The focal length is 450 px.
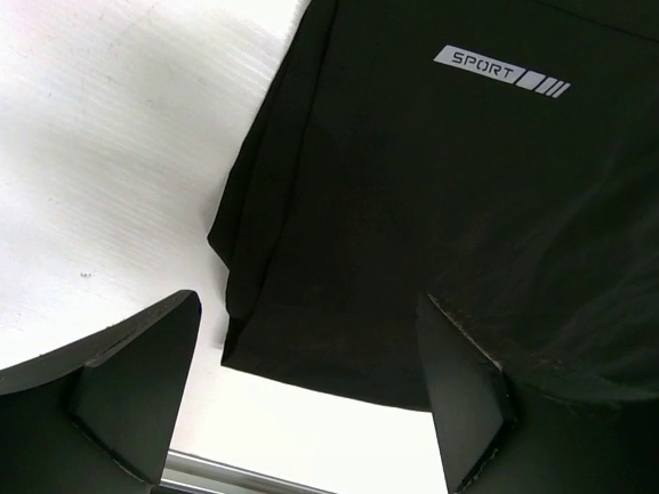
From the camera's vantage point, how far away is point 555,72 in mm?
217

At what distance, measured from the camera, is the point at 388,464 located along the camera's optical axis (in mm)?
395

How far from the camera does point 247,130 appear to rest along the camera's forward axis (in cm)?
21.5

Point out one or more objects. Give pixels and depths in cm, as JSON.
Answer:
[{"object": "shorts", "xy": [479, 202], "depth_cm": 25.2}]

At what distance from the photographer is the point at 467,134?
22.9 cm

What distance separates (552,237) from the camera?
269 millimetres

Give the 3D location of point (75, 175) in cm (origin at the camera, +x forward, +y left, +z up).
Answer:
(21.7, 12.5, 3.5)

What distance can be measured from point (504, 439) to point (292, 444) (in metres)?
0.32

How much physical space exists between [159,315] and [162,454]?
3.8 centimetres

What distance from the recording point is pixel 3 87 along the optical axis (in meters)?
0.19

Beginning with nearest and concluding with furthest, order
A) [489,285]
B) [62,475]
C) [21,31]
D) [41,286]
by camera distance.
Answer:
1. [62,475]
2. [21,31]
3. [41,286]
4. [489,285]

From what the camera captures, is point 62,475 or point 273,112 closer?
point 62,475

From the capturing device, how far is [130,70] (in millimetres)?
194

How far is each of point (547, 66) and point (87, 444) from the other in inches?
9.25

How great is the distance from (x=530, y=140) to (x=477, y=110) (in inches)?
1.42

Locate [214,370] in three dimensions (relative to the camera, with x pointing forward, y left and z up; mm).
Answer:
(303, 79, -84)

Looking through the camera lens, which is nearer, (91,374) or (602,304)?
(91,374)

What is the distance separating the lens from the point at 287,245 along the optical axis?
0.829 ft
